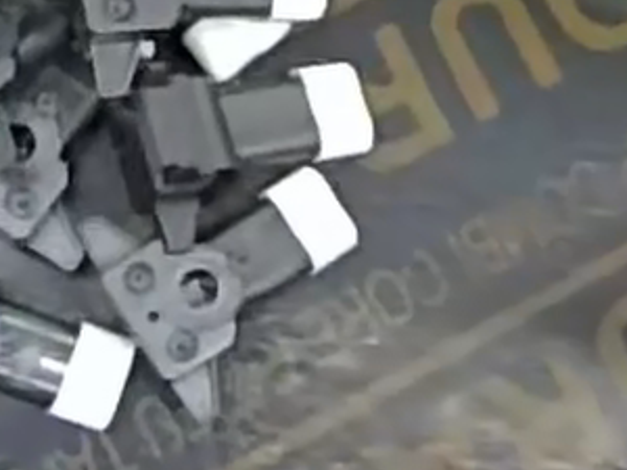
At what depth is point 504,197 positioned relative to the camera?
424 mm

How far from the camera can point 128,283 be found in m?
0.379

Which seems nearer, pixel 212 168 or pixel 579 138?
pixel 212 168

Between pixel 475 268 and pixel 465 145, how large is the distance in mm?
34

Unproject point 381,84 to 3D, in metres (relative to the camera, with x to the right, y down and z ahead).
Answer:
(0.019, -0.041, 0.423)

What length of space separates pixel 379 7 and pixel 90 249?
0.106 meters

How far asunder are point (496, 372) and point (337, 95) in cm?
8.8

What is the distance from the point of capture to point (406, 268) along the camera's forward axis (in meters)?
0.419

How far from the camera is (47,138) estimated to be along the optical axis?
382mm

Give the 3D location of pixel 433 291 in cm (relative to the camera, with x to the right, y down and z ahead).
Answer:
(3.3, 1.6, 41.9)

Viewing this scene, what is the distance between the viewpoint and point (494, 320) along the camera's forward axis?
0.420 meters

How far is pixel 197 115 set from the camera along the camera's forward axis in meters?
0.390

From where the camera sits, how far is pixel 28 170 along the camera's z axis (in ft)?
1.249

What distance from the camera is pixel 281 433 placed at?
0.408 meters

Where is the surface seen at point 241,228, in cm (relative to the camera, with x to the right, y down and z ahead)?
(-1.9, -0.2, 40.4)

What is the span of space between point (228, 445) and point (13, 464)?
5.7 cm

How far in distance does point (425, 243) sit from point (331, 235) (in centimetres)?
3.1

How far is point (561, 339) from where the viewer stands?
42.3cm

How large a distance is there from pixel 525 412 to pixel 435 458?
0.028 metres

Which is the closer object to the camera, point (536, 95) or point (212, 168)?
point (212, 168)
